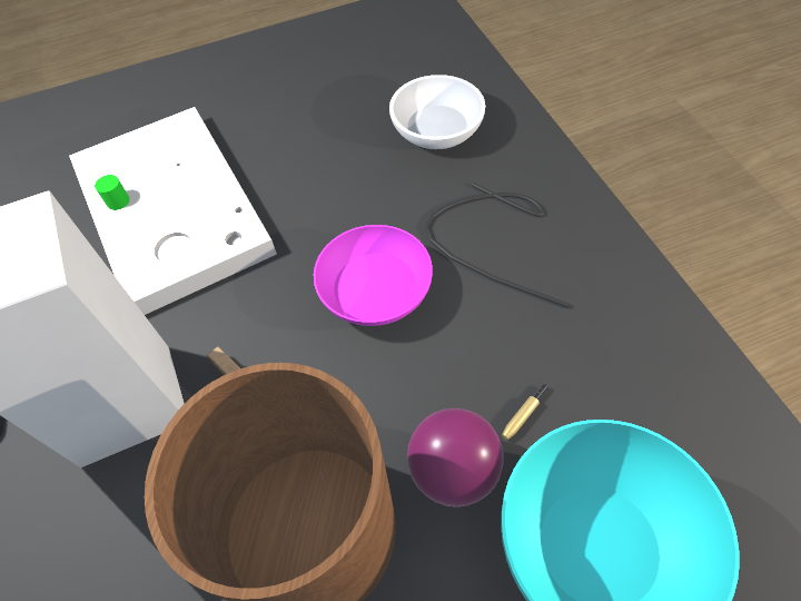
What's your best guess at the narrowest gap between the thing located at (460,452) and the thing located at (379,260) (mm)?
81
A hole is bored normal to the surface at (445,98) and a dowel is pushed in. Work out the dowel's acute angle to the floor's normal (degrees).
51
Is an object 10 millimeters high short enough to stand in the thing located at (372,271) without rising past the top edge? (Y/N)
Y
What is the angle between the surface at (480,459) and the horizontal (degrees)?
35
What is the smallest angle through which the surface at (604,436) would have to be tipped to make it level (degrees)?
74
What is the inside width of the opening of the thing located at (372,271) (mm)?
86
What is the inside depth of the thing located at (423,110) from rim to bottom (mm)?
22
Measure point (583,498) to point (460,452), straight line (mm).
95
